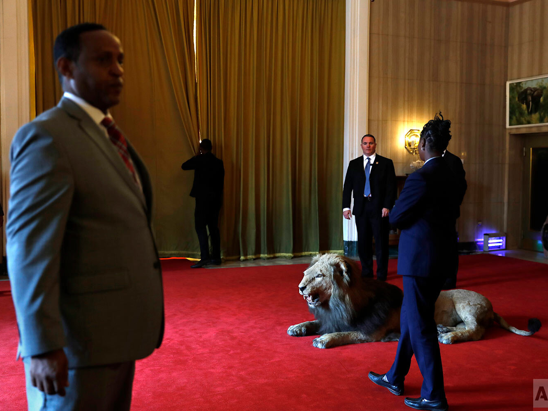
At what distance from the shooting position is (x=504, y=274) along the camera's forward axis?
707 centimetres

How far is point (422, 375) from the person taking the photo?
3.00 meters

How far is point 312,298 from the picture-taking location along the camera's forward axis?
3.96 m

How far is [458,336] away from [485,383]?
2.56 ft

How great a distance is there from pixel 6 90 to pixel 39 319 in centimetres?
641

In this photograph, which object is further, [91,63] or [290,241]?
[290,241]

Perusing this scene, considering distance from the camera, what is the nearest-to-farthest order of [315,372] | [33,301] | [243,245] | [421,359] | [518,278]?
1. [33,301]
2. [421,359]
3. [315,372]
4. [518,278]
5. [243,245]

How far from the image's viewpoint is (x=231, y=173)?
8192 mm

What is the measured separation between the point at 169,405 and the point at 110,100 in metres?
2.04

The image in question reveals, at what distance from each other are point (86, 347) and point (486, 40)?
9.69 m

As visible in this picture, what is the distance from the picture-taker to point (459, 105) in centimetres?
923

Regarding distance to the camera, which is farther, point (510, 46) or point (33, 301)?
point (510, 46)

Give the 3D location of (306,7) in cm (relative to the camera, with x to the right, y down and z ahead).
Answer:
(52, -320, 844)

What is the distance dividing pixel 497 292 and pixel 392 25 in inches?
194

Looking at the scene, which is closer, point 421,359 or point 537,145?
point 421,359

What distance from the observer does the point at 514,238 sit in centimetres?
971

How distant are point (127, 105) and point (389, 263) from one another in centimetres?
460

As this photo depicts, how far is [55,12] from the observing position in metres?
7.24

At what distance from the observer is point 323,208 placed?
8732 mm

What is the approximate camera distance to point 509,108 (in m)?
9.49

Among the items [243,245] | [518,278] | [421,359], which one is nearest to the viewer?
[421,359]

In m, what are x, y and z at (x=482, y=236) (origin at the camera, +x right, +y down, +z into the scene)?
(3.81, 0.58, 9.46)

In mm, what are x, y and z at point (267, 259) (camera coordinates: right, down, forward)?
(-103, 856, 8279)
